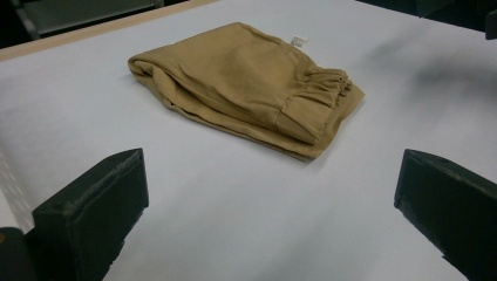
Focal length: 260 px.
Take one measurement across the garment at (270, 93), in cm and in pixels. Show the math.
True span ≈ 22.2 cm
Endpoints: (160, 47), (341, 123)
Span in the image = √((341 − 160)² + (123 − 47)²) = 196 px
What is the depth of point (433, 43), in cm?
39.3
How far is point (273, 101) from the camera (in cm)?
22.0
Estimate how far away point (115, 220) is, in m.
0.069
